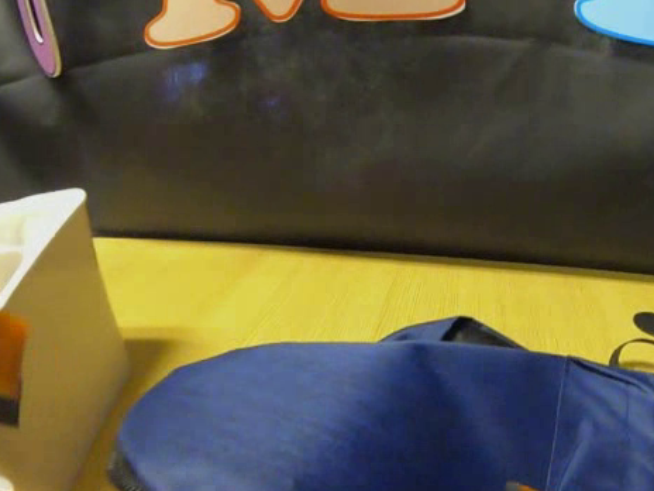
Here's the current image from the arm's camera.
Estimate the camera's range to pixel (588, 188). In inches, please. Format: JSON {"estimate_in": 17.0}
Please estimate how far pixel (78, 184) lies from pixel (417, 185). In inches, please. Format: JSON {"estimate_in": 20.5}
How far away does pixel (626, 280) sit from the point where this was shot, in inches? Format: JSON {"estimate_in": 18.1}
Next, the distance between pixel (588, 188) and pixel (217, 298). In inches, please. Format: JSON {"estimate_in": 16.8}
